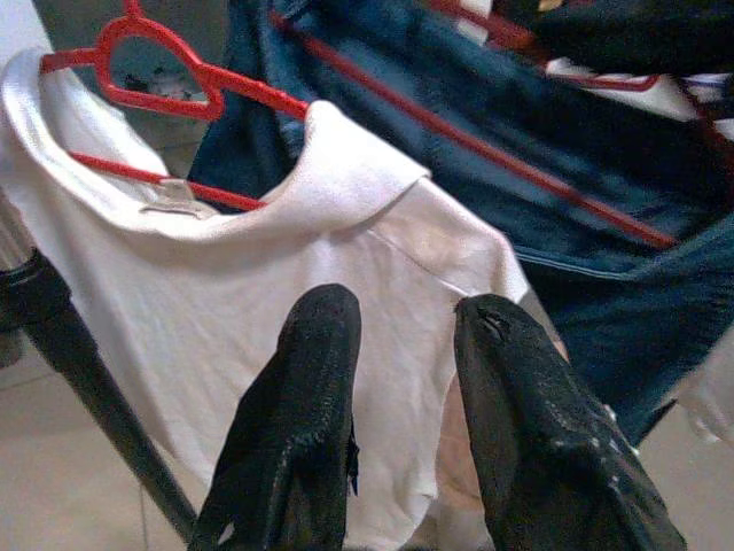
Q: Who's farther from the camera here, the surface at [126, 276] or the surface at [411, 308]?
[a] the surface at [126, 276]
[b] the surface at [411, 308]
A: [a] the surface at [126, 276]
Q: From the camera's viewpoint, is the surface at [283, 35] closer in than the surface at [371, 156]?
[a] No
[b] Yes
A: [a] No
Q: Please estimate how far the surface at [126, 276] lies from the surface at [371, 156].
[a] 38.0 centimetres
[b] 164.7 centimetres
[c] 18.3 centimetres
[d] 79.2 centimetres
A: [c] 18.3 centimetres
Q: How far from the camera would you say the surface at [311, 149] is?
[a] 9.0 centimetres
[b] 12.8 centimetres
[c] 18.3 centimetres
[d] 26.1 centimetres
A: [c] 18.3 centimetres
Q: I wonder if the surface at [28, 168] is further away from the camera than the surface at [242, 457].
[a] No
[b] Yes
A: [b] Yes
